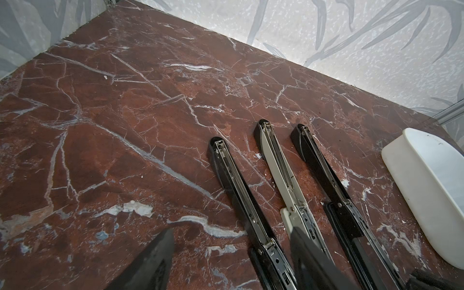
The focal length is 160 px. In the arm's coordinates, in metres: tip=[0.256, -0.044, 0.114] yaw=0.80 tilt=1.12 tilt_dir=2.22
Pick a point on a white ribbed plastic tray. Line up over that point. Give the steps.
White ribbed plastic tray: pixel (424, 163)
Where the gripper would land: (200, 254)
Gap right in the picture ≈ 0.377 m
Gap up in the picture ≈ 0.129 m
Picture right, in the arm's axes = (cos(yaw), sin(yaw)) = (cos(0.80), sin(0.80)) = (0.697, 0.717)
Picture up, in the arm's axes = (-sin(yaw), cos(yaw)) = (-0.717, 0.697)
Move = gap right × picture right + gap up × picture up = 0.377 × (0.697, 0.717) + 0.129 × (-0.717, 0.697) = (0.170, 0.360) m
New position = tip + move = (0.256, -0.044) + (0.170, 0.360) = (0.426, 0.316) m
Length of the move = √(0.170² + 0.360²) = 0.398 m
Lined up already (within 0.02 m)? 0.398 ≥ 0.02, so no
